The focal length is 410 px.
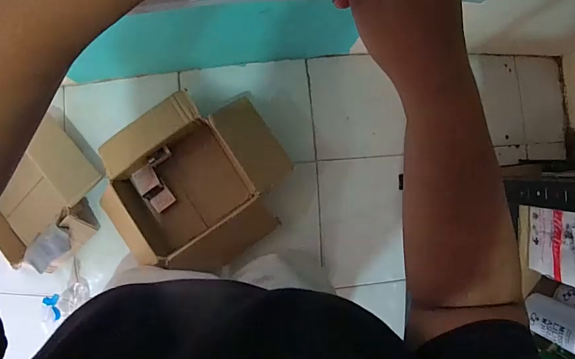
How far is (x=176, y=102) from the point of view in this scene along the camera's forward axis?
85.3cm

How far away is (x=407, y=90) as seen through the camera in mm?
249

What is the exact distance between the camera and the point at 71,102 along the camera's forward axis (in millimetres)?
905

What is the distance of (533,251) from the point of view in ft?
1.51

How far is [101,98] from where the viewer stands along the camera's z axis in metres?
0.90

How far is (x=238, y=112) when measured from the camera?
0.86 m

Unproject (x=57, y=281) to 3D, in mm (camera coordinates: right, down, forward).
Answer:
(-545, 256, 857)

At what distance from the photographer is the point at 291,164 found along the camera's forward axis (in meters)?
0.91

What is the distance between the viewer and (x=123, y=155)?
83.1 centimetres

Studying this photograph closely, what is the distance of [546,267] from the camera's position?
43.7 cm
